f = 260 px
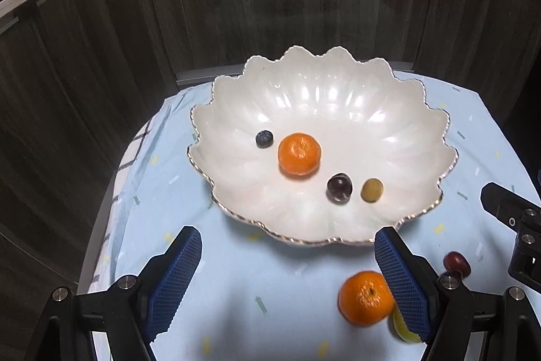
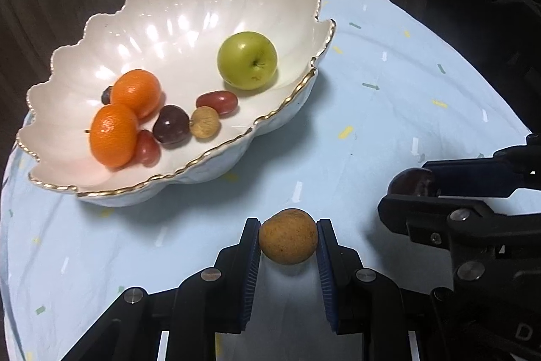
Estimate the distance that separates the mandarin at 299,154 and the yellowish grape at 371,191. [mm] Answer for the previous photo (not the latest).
82

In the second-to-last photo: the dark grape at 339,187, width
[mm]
26

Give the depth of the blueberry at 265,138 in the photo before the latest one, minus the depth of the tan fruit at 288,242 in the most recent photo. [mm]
205

